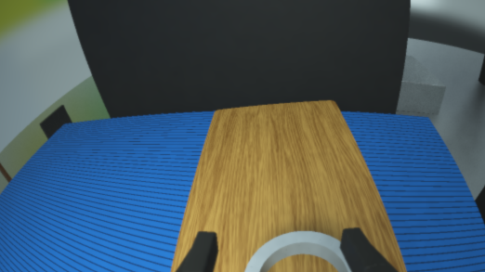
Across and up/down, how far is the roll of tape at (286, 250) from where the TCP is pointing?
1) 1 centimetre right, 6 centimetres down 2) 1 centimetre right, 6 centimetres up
1

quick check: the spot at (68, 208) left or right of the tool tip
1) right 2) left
2

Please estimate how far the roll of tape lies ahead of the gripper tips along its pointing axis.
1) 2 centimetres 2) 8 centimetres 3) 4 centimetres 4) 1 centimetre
2

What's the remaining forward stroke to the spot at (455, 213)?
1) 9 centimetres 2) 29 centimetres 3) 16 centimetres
1

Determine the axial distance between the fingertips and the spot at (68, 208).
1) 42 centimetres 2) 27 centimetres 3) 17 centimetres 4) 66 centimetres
3

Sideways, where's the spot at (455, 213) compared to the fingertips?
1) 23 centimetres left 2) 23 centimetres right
2

